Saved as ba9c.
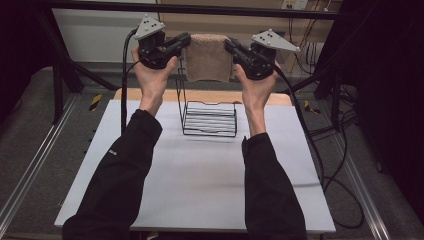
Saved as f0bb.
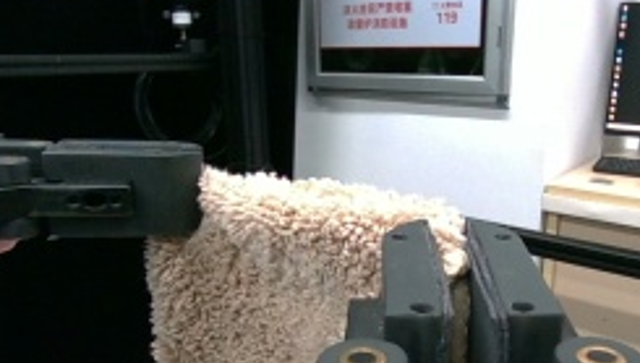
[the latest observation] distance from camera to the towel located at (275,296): 0.5 ft
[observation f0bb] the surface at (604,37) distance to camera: 4.8 ft
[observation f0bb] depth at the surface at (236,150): 4.9 ft
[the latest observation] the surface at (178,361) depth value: 0.6 ft
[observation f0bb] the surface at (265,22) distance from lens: 4.9 ft
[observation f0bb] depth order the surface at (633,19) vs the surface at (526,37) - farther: the surface at (633,19)
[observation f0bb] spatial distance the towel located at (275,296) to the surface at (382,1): 4.6 ft
